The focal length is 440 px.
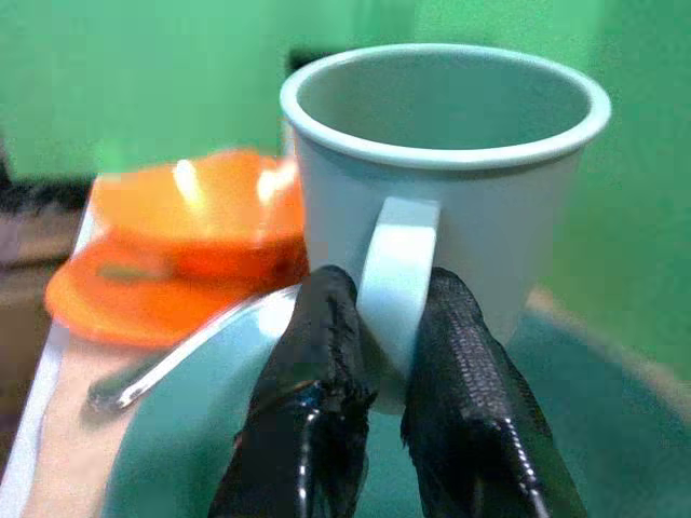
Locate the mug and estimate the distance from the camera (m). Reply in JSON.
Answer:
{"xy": [443, 183], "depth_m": 0.083}

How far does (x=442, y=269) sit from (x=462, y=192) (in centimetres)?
1.6

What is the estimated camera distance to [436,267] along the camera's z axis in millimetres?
89

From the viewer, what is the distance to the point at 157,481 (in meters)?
0.154

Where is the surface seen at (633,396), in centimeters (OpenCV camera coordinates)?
(12.3, 6.0, 18.9)

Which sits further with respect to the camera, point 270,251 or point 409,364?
point 270,251

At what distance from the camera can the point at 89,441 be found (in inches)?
7.57

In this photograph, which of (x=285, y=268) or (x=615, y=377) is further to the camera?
(x=285, y=268)

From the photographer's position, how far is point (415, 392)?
71mm

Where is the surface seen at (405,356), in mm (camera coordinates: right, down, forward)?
(10, 17, 75)

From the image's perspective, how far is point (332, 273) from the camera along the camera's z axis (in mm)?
90

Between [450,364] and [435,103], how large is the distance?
11.1 cm

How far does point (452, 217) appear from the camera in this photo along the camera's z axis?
8.8 cm

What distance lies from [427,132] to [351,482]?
12.2 cm

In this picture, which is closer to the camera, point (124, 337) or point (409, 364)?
point (409, 364)

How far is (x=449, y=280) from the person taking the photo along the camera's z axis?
83mm

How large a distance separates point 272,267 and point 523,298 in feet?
0.634

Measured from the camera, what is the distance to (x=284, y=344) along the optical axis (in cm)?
6.9
